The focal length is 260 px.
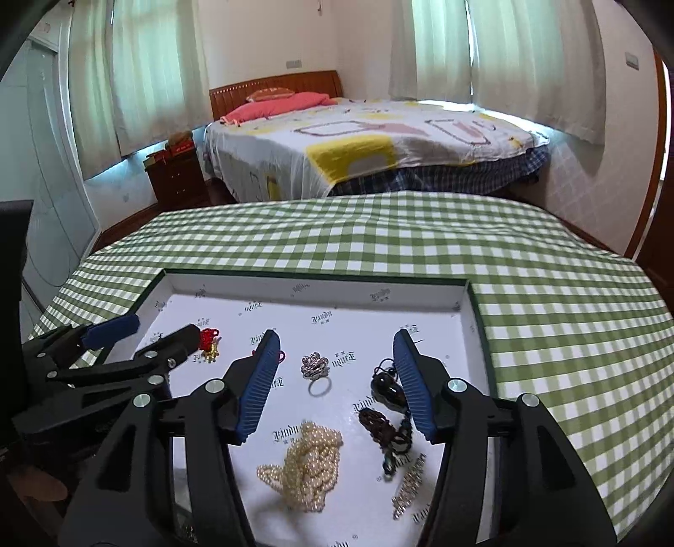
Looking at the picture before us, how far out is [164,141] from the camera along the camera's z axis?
5.534 ft

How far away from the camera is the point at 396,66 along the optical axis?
151.4 centimetres

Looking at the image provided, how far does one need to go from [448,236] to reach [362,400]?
0.22 metres

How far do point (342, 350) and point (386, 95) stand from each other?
2344mm

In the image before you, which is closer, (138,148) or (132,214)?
(138,148)

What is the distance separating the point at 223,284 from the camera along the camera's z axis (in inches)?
9.92

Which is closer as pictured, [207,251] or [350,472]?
[350,472]

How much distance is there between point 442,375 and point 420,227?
0.27 m

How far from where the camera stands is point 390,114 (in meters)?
0.95

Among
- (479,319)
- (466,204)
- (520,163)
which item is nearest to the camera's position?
(479,319)

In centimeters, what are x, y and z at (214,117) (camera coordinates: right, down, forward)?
(-109.2, -137.8, 183.3)

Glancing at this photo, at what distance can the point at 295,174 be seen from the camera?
1.717 feet

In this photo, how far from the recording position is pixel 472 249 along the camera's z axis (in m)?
0.28

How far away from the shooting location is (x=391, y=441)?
0.13 m

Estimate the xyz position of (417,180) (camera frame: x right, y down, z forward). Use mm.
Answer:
(205, -232, 612)

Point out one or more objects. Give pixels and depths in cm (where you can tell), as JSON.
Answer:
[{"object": "pearl strand", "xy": [305, 467]}, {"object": "cord", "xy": [402, 442]}, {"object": "silver flower ring", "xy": [316, 370]}, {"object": "sparkly clip", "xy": [410, 483], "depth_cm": 11.1}, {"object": "white-lined box", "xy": [316, 290], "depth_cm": 23.3}]

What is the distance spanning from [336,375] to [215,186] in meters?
2.31

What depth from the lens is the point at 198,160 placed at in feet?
5.70
